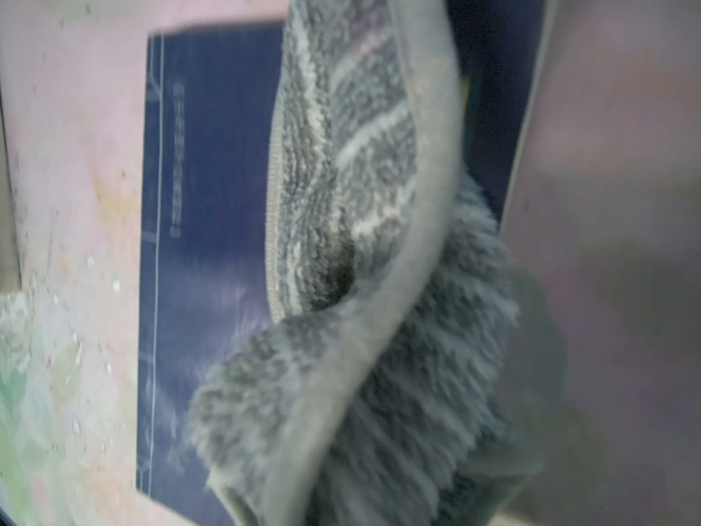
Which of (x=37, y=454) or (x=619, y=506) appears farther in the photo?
(x=37, y=454)

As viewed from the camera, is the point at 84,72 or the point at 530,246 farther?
the point at 84,72

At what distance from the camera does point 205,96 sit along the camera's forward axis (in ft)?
0.349

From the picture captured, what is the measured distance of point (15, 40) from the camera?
156mm

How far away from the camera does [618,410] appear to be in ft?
0.249

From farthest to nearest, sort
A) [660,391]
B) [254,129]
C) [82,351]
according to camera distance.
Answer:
[82,351] > [254,129] > [660,391]

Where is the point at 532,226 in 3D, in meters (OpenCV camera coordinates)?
(0.048, -0.009, 0.079)

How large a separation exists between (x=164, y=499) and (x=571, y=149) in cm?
22.2

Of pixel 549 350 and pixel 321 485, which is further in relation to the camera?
pixel 549 350

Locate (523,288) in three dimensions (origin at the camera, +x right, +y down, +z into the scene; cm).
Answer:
(4.7, 0.6, 8.1)

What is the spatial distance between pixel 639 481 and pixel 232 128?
15.3 centimetres

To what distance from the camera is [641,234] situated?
7.1cm

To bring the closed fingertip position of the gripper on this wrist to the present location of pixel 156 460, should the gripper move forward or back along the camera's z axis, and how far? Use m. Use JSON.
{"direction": "forward", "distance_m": 0.053}

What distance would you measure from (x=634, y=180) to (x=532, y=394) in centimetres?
5.6

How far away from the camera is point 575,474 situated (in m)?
0.081

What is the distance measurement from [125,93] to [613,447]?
0.691 feet

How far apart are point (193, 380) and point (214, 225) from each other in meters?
0.067

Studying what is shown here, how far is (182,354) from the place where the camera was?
0.425 ft

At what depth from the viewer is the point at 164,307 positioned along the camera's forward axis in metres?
0.129

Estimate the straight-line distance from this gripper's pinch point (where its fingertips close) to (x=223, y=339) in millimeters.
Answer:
60

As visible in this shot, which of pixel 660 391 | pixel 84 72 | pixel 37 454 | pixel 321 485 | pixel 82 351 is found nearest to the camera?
pixel 321 485

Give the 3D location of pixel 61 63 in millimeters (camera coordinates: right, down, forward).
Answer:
(-143, -92, 144)

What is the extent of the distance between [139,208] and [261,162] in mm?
77

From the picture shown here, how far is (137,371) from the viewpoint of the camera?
143mm

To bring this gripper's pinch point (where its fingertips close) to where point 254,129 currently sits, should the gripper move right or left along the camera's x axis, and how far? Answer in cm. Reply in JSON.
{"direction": "left", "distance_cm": 3.1}

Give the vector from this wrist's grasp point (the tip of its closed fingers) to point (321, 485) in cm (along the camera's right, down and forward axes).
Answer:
(-0.3, -1.8, -4.6)

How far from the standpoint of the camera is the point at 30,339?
191 mm
